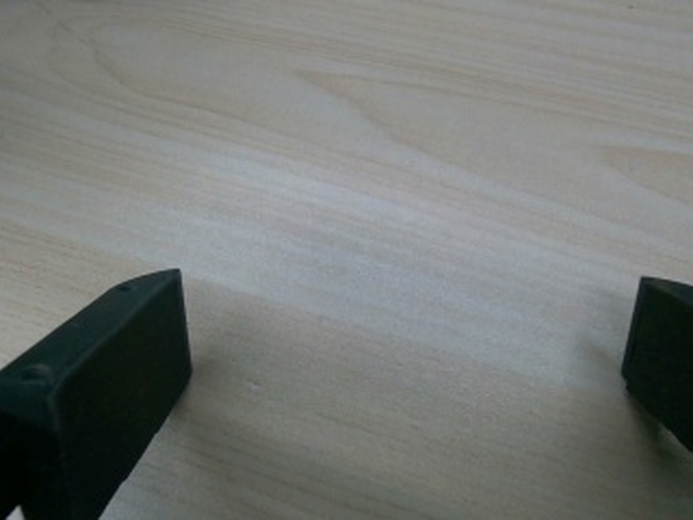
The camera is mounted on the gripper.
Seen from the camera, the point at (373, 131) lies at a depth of 10.4 cm.
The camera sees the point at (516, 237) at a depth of 9.0 cm.
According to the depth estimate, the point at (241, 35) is 12.1 cm from the camera.
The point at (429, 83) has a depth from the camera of 11.1 cm.
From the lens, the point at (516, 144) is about 10.2 cm away.
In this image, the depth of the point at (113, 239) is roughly 9.2 cm.
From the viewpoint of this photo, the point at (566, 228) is 9.1 cm away.
